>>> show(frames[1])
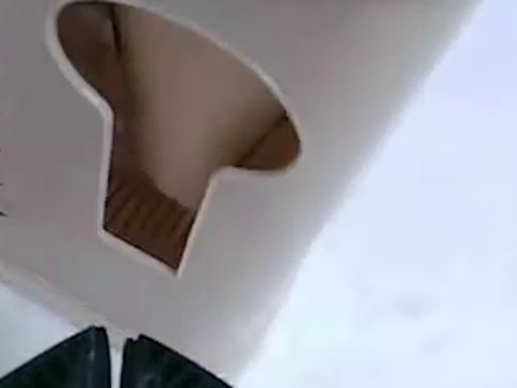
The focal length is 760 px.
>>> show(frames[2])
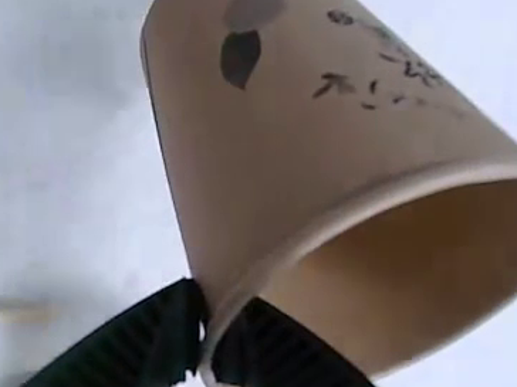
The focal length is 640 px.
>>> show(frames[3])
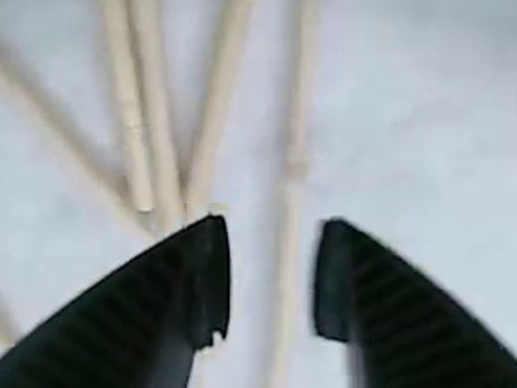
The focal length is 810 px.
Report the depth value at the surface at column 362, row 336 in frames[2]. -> 6.7 in
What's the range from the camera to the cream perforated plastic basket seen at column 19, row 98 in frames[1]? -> 6.1 in
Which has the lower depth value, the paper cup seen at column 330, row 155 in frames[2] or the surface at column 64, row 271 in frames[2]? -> The paper cup seen at column 330, row 155 in frames[2]
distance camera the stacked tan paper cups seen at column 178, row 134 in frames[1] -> 6.1 in
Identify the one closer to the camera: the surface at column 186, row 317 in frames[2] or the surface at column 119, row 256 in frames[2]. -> The surface at column 186, row 317 in frames[2]
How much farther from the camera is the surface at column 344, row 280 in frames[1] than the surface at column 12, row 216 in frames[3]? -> 2.8 in
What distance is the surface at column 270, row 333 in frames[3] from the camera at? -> 8.1 in
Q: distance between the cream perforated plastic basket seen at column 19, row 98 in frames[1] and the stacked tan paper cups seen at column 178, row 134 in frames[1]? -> 1.4 in
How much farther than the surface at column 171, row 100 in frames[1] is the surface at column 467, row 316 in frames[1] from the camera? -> 4.4 in
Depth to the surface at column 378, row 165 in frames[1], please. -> 11.3 in
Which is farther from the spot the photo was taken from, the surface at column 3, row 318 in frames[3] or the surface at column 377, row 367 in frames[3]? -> The surface at column 3, row 318 in frames[3]
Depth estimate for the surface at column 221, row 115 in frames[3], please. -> 7.2 in
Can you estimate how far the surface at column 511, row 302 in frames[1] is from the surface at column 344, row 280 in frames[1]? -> 2.3 in
